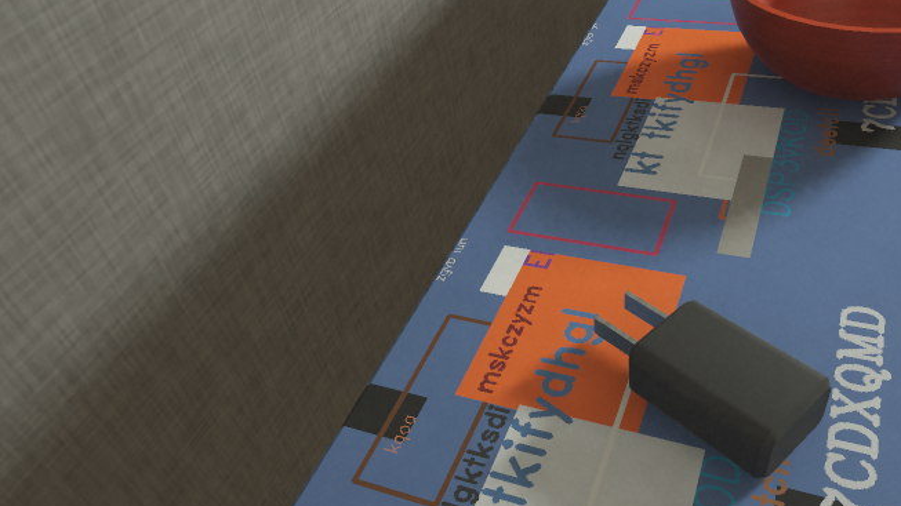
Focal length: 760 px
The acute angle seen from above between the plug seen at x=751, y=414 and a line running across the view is 51 deg.
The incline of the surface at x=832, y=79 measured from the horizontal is 58 deg.
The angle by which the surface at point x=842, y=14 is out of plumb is 50 deg.
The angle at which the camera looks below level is 40 deg.
